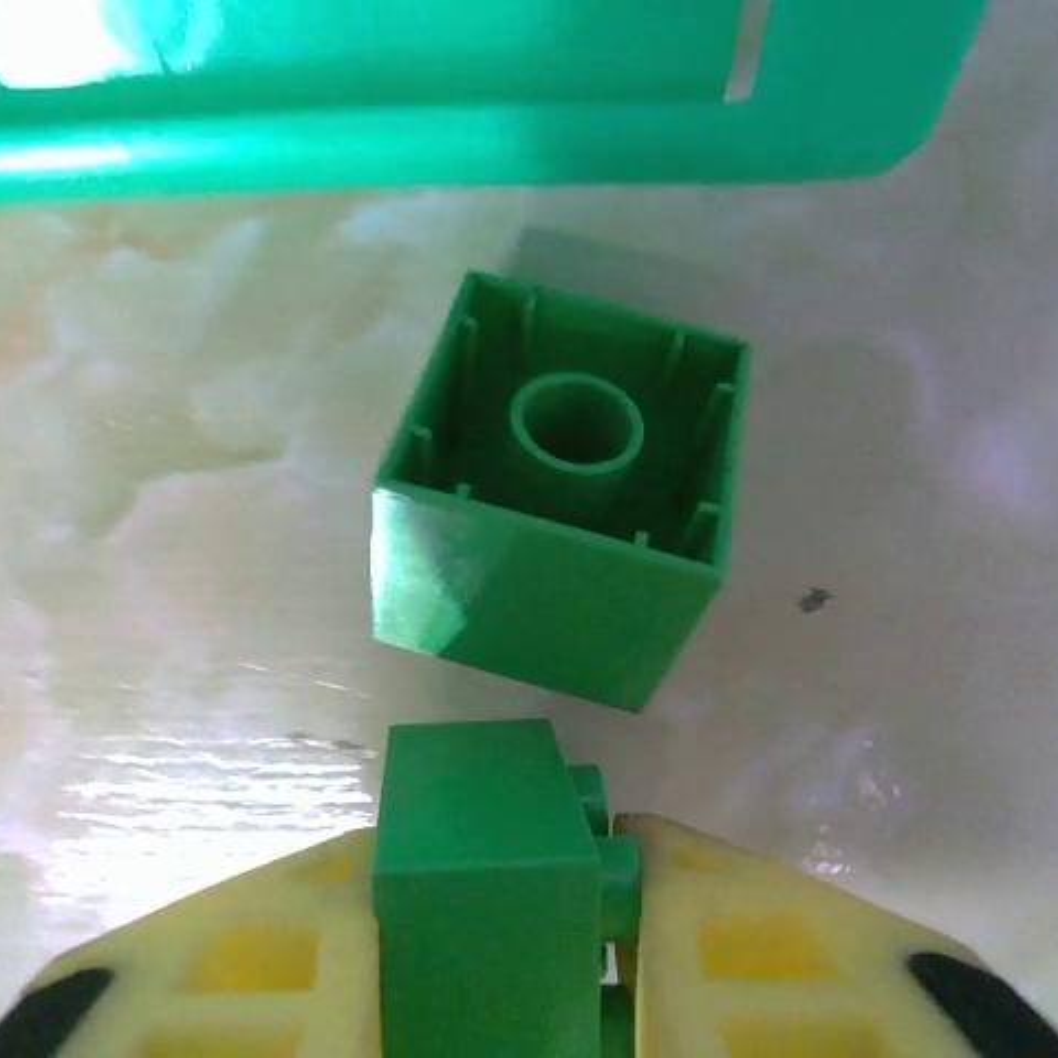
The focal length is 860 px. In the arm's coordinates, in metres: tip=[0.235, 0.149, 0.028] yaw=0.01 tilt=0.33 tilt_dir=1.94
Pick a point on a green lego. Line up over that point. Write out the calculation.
Green lego: at (474, 847)
Where the gripper would land: (507, 866)
Gap right in the image ≈ -0.001 m
Gap up in the image ≈ 0.012 m
Image right, in the arm's axes = (cos(yaw), sin(yaw)) = (cos(0.01), sin(0.01)) = (1.000, 0.010)
Image up, in the arm's axes = (-sin(yaw), cos(yaw)) = (-0.010, 1.000)
Move = gap right · image right + gap up · image up = -0.001 · (1.000, 0.010) + 0.012 · (-0.010, 1.000) = (-0.001, 0.012) m
Target = tip + move = (0.235, 0.149) + (-0.001, 0.012) = (0.234, 0.161) m
Distance to move = √((-0.001)² + 0.012²) = 0.012 m
Lined up before moving (within 0.02 m)? 0.012 < 0.02, so yes
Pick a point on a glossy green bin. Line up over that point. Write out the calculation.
Glossy green bin: at (333, 133)
Where the gripper would land: (507, 866)
Gap right in the image ≈ -0.010 m
Gap up in the image ≈ 0.072 m
Image right, in the arm's axes = (cos(yaw), sin(yaw)) = (cos(0.01), sin(0.01)) = (1.000, 0.010)
Image up, in the arm's axes = (-sin(yaw), cos(yaw)) = (-0.010, 1.000)
Move = gap right · image right + gap up · image up = -0.010 · (1.000, 0.010) + 0.072 · (-0.010, 1.000) = (-0.011, 0.072) m
Target = tip + move = (0.235, 0.149) + (-0.011, 0.072) = (0.224, 0.221) m
Distance to move = √((-0.011)² + 0.072²) = 0.073 m
Lined up before moving (within 0.02 m)? 0.073 ≥ 0.02, so no
